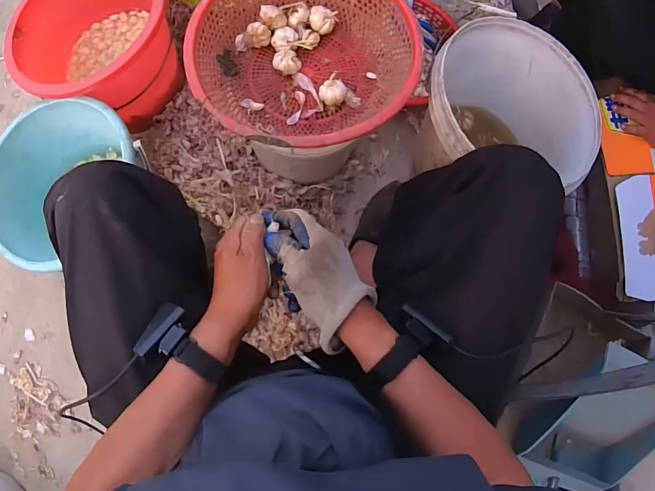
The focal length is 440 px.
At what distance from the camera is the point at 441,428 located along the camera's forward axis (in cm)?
37.7

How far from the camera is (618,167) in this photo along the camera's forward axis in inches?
26.22

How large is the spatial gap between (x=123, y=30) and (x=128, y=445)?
0.877 m

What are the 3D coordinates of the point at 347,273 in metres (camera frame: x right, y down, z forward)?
(0.021, 0.029, 0.446)

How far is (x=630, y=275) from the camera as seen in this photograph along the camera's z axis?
0.623m

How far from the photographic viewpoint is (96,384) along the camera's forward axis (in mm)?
430

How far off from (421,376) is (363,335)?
0.072 meters

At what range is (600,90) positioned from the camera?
68.8 centimetres

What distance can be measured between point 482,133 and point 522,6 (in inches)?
17.81

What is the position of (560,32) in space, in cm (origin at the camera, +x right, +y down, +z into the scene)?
(47.0, -37.5, 67.0)

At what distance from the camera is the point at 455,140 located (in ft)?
1.991

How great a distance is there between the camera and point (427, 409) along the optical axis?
1.271ft

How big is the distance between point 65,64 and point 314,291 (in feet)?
2.662

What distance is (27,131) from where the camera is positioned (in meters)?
0.653

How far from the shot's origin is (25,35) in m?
0.650

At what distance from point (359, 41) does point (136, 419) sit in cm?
67.1

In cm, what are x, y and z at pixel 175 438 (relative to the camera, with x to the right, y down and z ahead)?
(-13.6, 18.9, 37.0)

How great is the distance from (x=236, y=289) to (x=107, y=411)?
20.7cm
